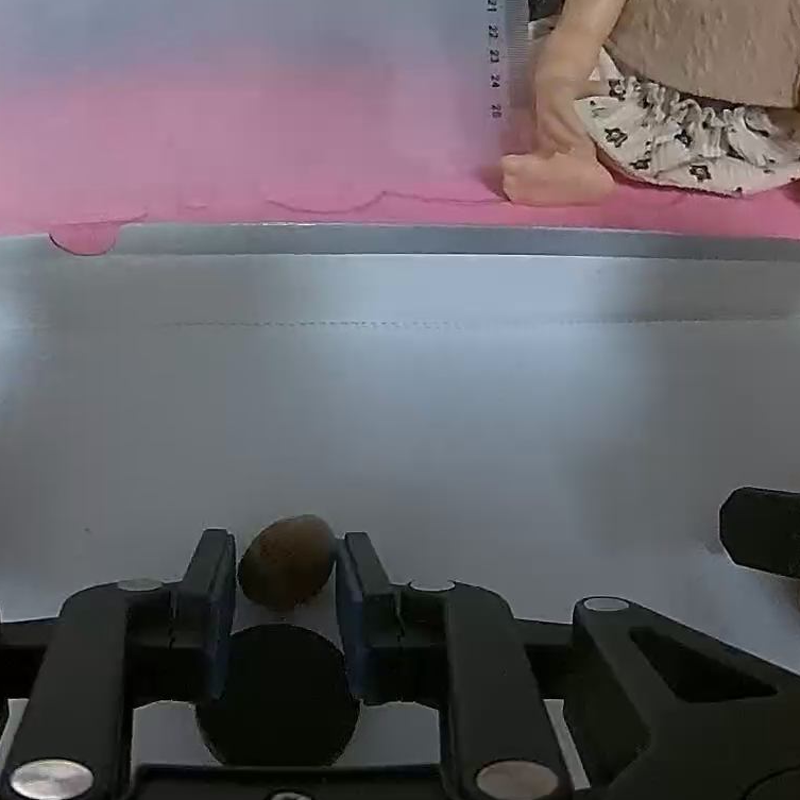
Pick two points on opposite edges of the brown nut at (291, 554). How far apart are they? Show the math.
Real size ≈ 2.3 cm
Edge pixels: (265, 607), (311, 515)
Size in the image = √((311 - 265)² + (607 - 515)²) = 103 px
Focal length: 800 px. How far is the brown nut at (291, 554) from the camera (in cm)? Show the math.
Distance = focal length × real size / size in the image = 800 × 2.3 / 103 = 17.9 cm
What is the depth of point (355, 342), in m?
0.227
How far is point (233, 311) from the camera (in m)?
0.229
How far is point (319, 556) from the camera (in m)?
0.167
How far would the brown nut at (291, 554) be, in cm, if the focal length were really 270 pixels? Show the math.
Distance = focal length × real size / size in the image = 270 × 2.3 / 103 = 6.0 cm
